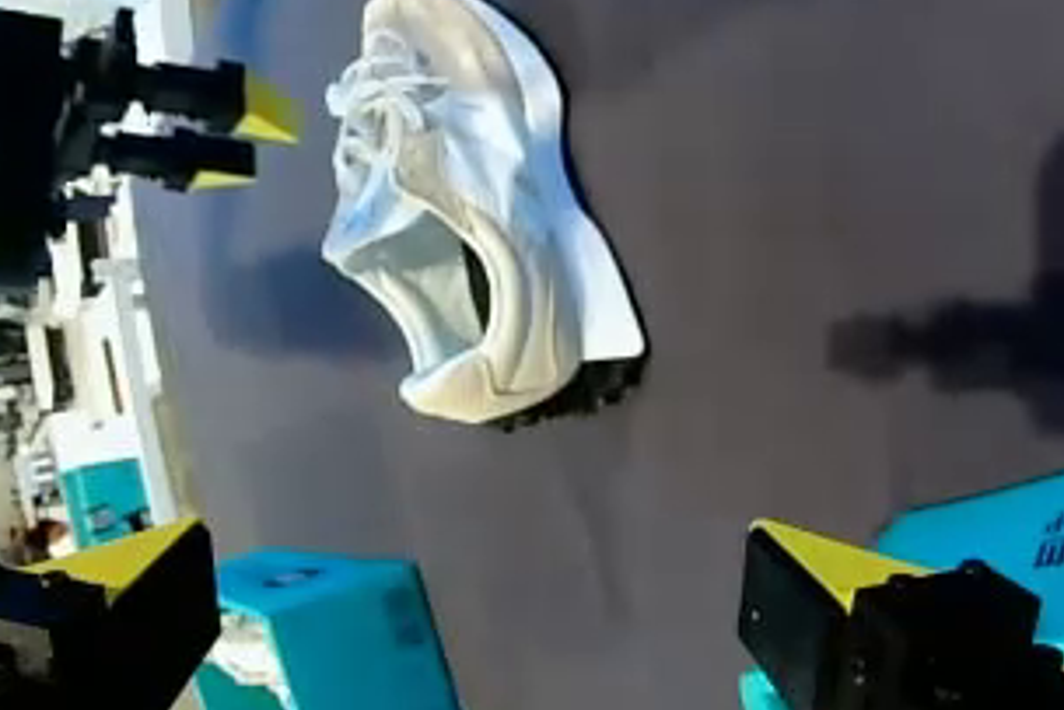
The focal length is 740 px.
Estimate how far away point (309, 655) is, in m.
0.494
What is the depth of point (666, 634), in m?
0.380
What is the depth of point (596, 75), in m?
0.397
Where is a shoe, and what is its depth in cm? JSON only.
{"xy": [467, 218], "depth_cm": 35.6}
